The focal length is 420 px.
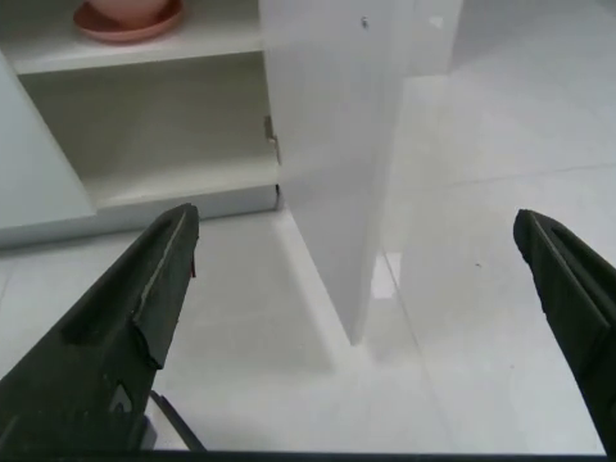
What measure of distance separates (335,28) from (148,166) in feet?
2.11

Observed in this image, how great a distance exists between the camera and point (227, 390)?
0.73m

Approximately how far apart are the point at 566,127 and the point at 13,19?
4.332 ft

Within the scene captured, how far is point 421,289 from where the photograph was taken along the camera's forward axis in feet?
2.77

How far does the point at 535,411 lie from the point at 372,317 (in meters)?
0.32

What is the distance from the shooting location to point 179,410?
70.9cm

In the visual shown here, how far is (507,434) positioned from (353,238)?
452 millimetres

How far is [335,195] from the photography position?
1.730ft

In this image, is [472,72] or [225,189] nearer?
[225,189]

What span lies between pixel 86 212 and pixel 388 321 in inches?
24.94

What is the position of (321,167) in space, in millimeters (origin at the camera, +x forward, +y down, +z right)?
(557, -84, 18)

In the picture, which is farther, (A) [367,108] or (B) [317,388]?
(B) [317,388]

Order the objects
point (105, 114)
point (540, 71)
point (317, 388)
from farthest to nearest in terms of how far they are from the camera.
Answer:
1. point (540, 71)
2. point (105, 114)
3. point (317, 388)

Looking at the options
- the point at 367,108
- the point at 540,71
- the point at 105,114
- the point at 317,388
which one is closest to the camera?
the point at 367,108

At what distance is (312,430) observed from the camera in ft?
2.23

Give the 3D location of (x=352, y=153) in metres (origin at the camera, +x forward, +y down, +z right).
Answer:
(0.432, -0.080, 0.046)

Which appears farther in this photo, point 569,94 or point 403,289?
point 569,94

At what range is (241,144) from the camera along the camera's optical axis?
943 millimetres

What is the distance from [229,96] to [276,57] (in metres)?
0.47

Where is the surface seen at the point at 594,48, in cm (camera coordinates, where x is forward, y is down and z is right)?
(144.8, -66.2, 103.5)

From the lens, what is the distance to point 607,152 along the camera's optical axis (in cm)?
109.6

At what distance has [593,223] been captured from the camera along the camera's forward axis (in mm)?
944

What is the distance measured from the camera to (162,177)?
0.88 m
